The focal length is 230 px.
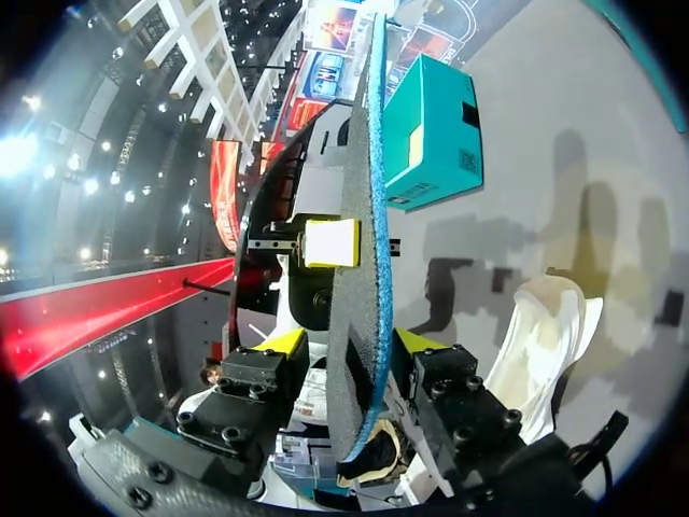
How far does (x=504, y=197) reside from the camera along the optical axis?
31.3 centimetres

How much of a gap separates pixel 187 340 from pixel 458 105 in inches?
310.32

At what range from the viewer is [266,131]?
20.304 ft

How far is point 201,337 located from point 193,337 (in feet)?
1.006

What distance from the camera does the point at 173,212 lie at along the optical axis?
4.837 m

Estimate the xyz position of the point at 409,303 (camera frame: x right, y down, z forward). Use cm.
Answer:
(16.7, 15.3, 60.9)

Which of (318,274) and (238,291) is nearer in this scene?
(318,274)

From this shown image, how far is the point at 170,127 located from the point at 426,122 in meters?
6.496

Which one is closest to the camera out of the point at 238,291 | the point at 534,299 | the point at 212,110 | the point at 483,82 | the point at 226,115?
the point at 534,299

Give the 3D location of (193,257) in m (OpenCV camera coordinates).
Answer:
(-4.736, 0.297, 5.778)

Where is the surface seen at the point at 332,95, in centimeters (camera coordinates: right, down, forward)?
(-53.2, -469.3, 589.4)

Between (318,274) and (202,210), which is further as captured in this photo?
(202,210)

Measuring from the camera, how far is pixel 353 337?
0.097 metres

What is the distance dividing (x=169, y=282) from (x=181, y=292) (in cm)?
58.9

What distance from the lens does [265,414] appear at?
6.0cm

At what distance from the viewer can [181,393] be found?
15.884 feet

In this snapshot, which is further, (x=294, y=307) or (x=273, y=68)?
(x=273, y=68)

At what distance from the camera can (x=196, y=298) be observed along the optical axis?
567.8 cm

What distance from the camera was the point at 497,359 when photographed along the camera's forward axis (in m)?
0.185

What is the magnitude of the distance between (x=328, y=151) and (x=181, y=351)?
24.742ft

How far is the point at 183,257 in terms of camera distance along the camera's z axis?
543.9 centimetres

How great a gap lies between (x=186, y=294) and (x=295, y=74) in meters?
7.951

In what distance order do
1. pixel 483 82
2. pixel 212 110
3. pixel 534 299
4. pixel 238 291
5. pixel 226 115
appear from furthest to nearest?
pixel 226 115, pixel 212 110, pixel 238 291, pixel 483 82, pixel 534 299
